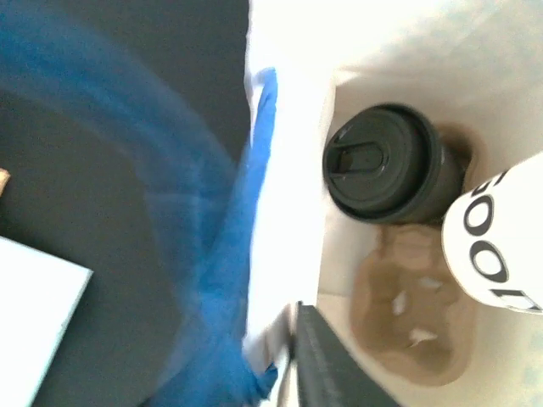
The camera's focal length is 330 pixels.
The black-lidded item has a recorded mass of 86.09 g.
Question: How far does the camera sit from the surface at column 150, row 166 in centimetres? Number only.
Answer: 34.6

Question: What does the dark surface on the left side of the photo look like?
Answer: It is a plain, flat, nearly black surface.

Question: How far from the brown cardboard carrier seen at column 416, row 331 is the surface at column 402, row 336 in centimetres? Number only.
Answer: 1.3

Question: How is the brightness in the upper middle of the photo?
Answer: Very bright and overexposed

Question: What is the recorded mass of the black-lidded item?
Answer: 86.09 g

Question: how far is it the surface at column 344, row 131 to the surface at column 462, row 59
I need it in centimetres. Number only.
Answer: 9.4

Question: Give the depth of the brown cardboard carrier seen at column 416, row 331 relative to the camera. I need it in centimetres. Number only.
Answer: 28.9

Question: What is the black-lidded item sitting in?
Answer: A brown molded carrier inside a pale container

